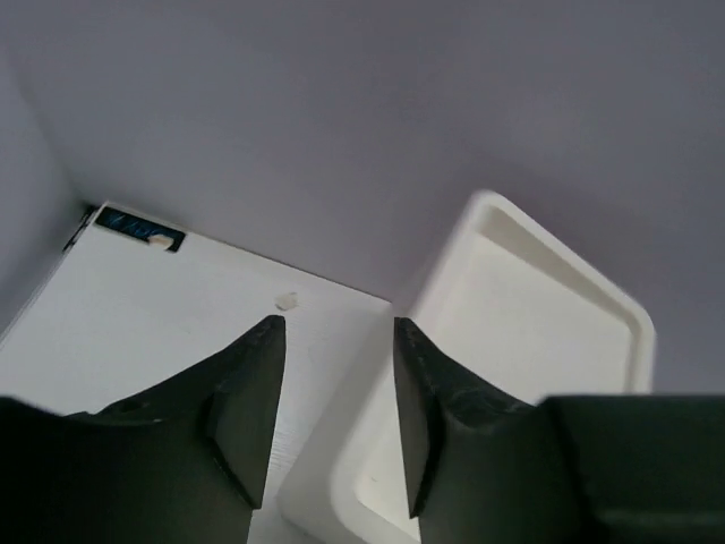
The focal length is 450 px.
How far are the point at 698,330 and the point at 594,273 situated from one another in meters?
0.24

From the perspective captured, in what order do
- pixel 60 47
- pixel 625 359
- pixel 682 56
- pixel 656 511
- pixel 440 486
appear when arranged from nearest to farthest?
pixel 656 511 < pixel 440 486 < pixel 682 56 < pixel 625 359 < pixel 60 47

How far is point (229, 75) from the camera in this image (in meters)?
0.37

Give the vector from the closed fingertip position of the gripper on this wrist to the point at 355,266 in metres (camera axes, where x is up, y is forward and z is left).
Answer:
(0.029, 0.420, -0.007)

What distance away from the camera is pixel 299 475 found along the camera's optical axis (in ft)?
1.47

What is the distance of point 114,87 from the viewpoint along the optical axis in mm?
413

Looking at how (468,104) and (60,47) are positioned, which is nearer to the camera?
(468,104)

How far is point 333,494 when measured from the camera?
0.23 meters

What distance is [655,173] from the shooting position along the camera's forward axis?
0.35 meters

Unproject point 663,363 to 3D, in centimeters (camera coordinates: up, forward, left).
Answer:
(-11.5, 58.1, -40.9)

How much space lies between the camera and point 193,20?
1.101ft

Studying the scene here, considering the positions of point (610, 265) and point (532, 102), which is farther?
point (610, 265)

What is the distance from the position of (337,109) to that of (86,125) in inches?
11.26

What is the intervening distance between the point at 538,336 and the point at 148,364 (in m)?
0.41

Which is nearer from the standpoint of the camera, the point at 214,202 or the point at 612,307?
the point at 612,307

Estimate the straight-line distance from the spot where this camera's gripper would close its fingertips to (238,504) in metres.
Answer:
0.06

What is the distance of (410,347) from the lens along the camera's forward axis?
119mm

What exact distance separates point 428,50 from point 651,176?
0.20 meters

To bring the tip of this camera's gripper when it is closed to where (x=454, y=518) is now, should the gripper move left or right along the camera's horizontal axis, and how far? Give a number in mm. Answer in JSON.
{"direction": "right", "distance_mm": 22}

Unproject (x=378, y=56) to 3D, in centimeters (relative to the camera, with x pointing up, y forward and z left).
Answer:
(16.1, 32.3, -1.8)

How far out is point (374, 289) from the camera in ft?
1.97

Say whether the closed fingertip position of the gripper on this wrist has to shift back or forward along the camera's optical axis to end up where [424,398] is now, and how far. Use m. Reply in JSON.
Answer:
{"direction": "back", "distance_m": 0.054}

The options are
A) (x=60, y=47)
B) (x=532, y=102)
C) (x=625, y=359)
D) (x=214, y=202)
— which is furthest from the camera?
(x=214, y=202)

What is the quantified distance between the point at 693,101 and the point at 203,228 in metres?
0.52

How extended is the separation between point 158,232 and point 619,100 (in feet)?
1.72

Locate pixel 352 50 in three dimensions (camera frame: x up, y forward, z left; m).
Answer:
(0.165, 0.324, 0.001)

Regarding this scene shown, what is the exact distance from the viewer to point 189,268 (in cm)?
57.0
